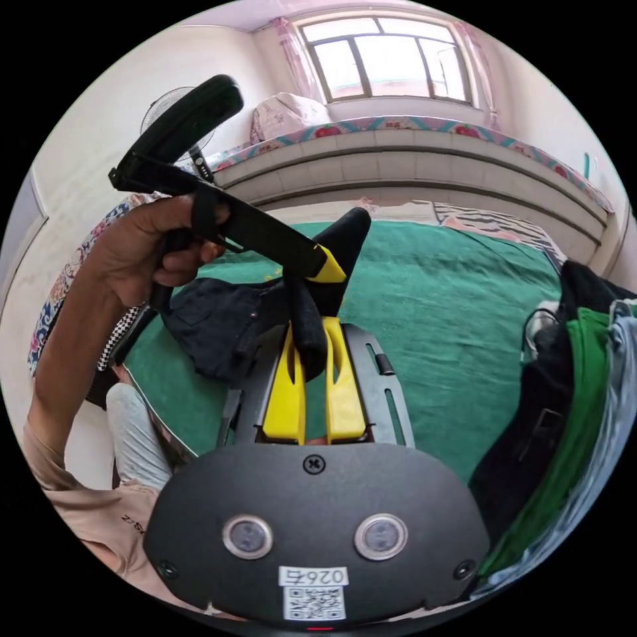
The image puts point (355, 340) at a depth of 98 mm.
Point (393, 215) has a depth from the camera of 515 mm.
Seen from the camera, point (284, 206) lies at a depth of 1155 mm.
